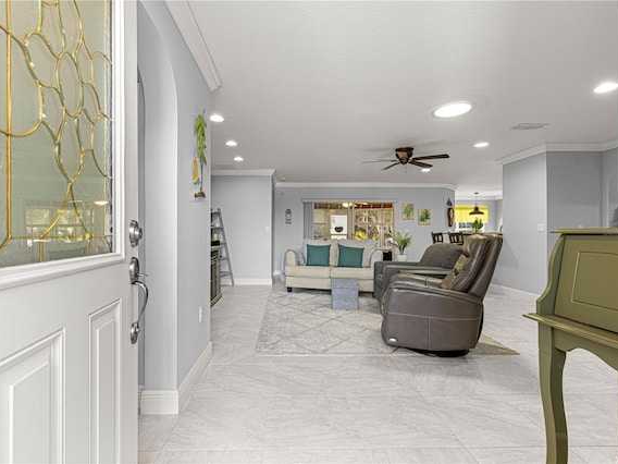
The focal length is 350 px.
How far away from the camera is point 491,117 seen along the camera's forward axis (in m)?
3.98

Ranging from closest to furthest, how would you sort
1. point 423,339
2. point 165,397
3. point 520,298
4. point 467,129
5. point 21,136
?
point 21,136, point 165,397, point 423,339, point 467,129, point 520,298

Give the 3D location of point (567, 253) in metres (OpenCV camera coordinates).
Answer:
(0.90, 0.07, 1.28)

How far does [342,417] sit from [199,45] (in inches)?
98.3

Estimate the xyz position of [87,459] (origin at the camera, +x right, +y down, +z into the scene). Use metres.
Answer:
(-0.56, 0.57, 0.87)

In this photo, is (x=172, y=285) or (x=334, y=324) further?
(x=334, y=324)

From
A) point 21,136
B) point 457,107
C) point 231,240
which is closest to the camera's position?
point 21,136

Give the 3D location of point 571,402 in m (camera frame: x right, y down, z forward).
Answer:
(1.64, 1.07, 2.30)

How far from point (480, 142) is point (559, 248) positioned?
4.27 metres

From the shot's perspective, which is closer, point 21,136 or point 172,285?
point 21,136

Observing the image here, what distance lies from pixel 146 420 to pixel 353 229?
26.1ft

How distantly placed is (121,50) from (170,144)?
39.1 inches

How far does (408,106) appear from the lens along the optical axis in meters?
3.60

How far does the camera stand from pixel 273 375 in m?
2.62

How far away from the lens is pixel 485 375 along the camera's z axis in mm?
2707

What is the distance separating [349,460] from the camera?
167 centimetres

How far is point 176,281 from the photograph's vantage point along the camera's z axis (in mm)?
2046

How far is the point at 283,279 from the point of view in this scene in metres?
7.81

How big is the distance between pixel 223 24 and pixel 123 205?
64.1 inches

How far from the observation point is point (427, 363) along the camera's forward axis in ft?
9.64

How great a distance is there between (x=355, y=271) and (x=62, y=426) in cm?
560

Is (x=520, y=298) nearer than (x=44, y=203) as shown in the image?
No

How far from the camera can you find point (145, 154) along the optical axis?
2.04m
